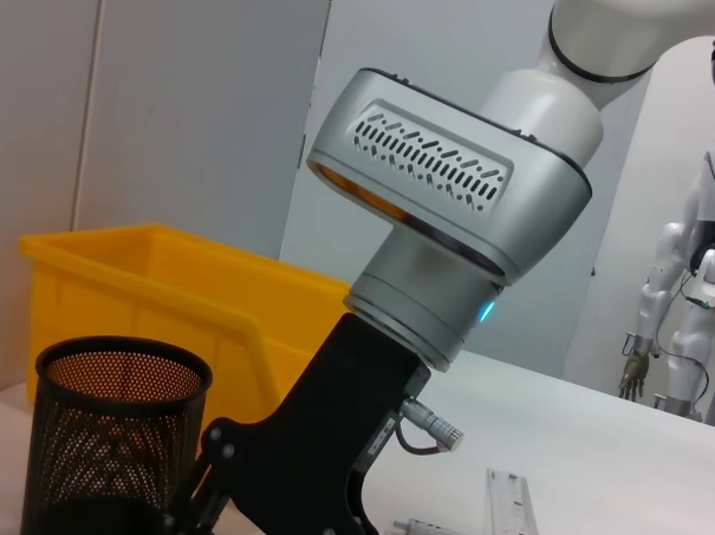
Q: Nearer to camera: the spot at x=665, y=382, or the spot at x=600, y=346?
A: the spot at x=665, y=382
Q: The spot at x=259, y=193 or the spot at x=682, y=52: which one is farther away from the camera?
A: the spot at x=682, y=52
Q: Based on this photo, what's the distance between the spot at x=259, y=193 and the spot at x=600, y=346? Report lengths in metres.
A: 2.03 m
